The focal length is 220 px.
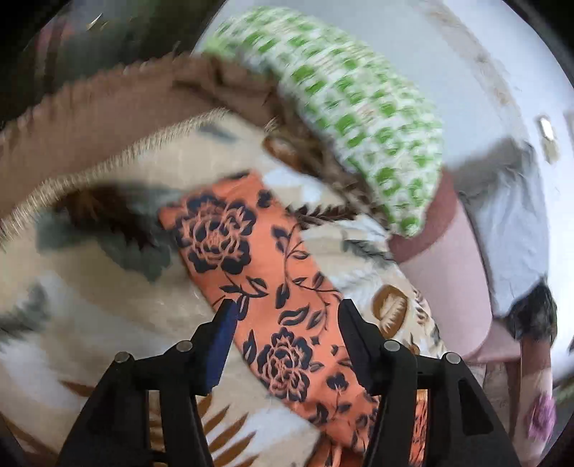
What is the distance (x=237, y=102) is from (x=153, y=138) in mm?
108

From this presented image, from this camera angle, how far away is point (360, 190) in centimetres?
30.5

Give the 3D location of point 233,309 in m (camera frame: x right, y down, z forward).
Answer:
(-0.027, 0.032, 0.108)

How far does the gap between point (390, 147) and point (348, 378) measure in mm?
301

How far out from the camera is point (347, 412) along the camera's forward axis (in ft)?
0.57

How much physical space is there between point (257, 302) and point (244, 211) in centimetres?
7.8

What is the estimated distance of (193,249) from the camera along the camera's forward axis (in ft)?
0.52

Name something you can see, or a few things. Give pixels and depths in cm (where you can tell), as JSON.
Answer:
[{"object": "cream leaf-patterned blanket", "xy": [108, 305], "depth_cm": 10.5}, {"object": "brown cover", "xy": [90, 118]}]

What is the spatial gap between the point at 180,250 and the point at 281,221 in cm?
9.6

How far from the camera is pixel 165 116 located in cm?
17.3

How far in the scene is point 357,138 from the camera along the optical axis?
0.866 ft

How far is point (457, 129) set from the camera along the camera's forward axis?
1.414 ft

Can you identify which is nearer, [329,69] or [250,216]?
[250,216]

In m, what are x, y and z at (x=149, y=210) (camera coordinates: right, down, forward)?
(-0.104, -0.027, 0.142)

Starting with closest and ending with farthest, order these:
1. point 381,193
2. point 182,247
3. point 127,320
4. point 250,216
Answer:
point 127,320 → point 182,247 → point 250,216 → point 381,193

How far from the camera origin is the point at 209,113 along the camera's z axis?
213 mm

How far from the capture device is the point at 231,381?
139 millimetres
